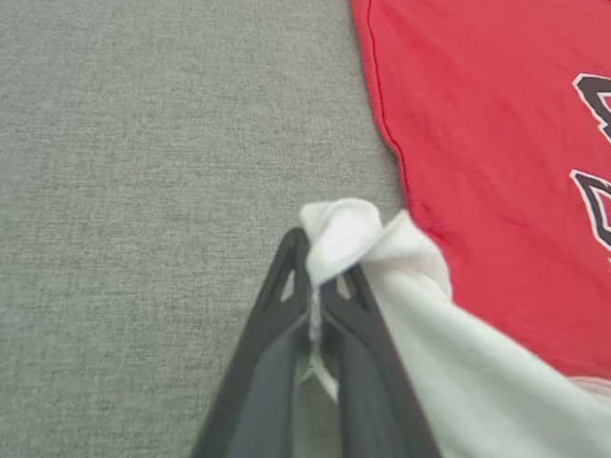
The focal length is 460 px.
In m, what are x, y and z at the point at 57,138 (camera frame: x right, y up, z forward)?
(-0.098, 0.036, 0.177)

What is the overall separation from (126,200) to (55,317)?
0.155ft

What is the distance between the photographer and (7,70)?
0.636ft

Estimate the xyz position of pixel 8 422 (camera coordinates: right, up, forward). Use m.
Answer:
(-0.081, -0.053, 0.124)

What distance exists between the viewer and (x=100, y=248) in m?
0.154

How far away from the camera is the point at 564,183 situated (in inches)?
7.98

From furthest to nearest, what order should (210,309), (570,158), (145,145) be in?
(570,158) → (145,145) → (210,309)

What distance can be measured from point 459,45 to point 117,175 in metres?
0.198

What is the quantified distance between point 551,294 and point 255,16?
0.199 m

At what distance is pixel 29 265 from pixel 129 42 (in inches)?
4.87

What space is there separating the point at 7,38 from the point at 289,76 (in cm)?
13.3

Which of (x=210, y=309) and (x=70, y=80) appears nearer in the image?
(x=210, y=309)

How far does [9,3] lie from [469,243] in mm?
249

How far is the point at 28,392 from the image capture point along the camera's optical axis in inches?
5.04

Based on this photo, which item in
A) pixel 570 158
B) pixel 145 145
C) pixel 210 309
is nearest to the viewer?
pixel 210 309

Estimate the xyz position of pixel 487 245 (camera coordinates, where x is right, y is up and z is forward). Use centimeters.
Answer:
(6.9, -0.6, 17.4)

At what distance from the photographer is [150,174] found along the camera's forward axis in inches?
6.86

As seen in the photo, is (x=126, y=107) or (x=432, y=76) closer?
(x=126, y=107)

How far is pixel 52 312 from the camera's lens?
14.1 centimetres

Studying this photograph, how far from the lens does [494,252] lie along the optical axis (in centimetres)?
17.3

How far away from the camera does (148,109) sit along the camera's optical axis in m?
0.193

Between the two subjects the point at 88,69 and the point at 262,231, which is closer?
the point at 262,231

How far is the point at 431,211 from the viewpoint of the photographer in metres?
0.181
